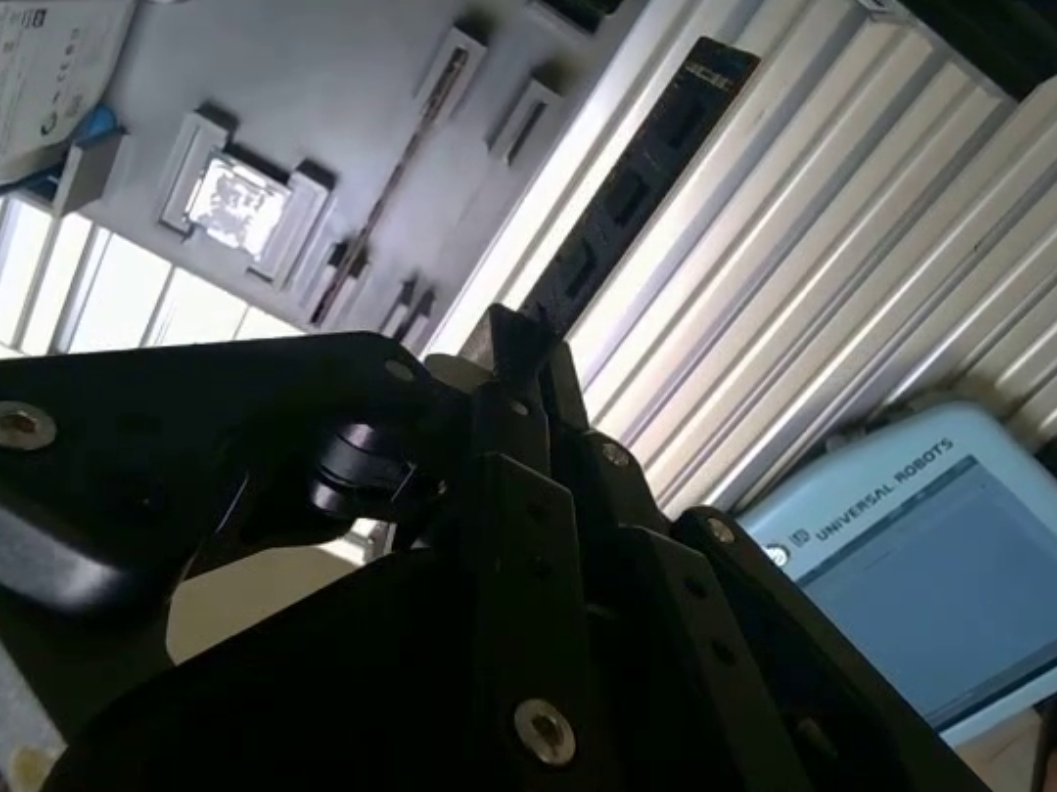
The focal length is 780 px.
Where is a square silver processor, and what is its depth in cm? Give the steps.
Position in the image: (239, 204)
Edge pixels: (196, 184), (277, 227)
Span in pixels = sqrt((277 - 196)**2 + (227 - 184)**2) = 92 px
Actual span ~ 3.8 cm
Depth = focal length * actual span / span in pixels = 780 * 3.8 / 92 = 32.2 cm
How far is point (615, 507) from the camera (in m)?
0.107
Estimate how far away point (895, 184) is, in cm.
34.4
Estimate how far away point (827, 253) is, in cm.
36.0
